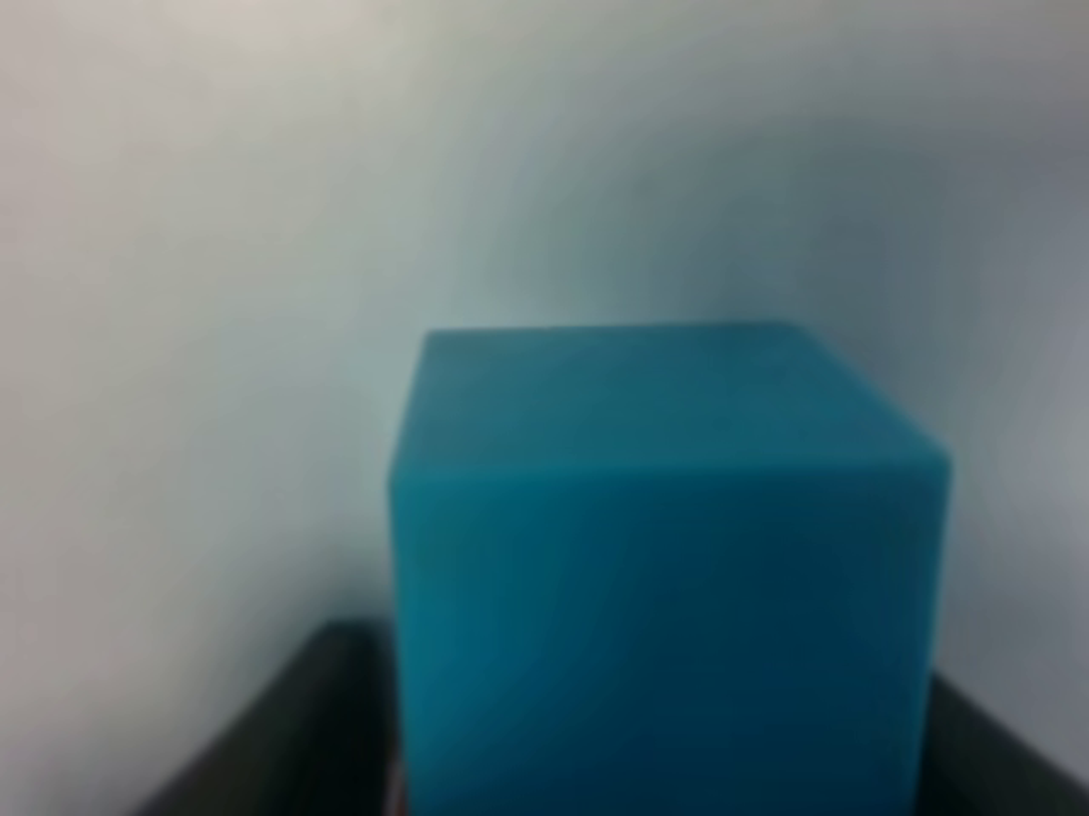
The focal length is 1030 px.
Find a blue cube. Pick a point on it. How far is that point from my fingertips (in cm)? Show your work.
Where the fingertips would meet: pixel (569, 667), depth ≈ 12.0 cm
Blue cube: pixel (667, 531), depth ≈ 6.9 cm
Forward = object depth - fingertip depth = 6.9 - 12.0 = -5.1 cm
Right of the fingertips ≈ 0.6 cm
Down from the fingertips ≈ -2.2 cm
Total distance = sqrt(forward^2 + right^2 + down^2) = sqrt((-5.1)^2 + 0.6^2 + (-2.2)^2) = 5.6 cm
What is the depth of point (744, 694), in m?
0.074
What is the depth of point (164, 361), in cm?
10.1
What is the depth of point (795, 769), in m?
0.077
